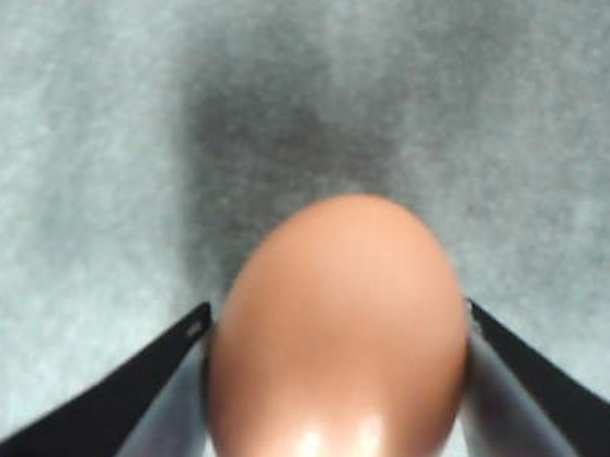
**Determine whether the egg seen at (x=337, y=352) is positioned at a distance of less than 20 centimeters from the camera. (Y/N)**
Y

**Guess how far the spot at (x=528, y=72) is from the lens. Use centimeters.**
around 13.0 centimeters

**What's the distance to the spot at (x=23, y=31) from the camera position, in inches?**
around 5.3 inches

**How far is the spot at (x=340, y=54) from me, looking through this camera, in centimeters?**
around 13.2 centimeters

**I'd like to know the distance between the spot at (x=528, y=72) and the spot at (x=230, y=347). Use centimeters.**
around 7.7 centimeters

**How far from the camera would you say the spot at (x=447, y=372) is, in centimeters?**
around 10.5 centimeters

